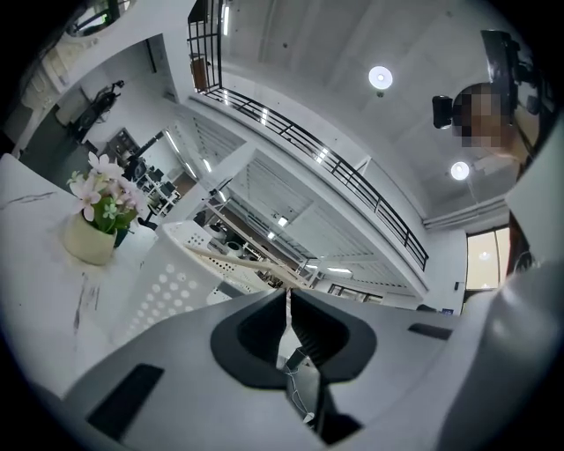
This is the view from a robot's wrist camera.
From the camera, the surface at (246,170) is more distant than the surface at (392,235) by 3.2 feet.
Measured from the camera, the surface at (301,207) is 10.3 feet away.
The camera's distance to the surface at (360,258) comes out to 10.3 feet.
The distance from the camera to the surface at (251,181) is 11.8 feet.
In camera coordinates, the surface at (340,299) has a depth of 0.3 feet.
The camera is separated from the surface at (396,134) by 7.7 feet.
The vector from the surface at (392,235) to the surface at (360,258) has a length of 3.5 feet.
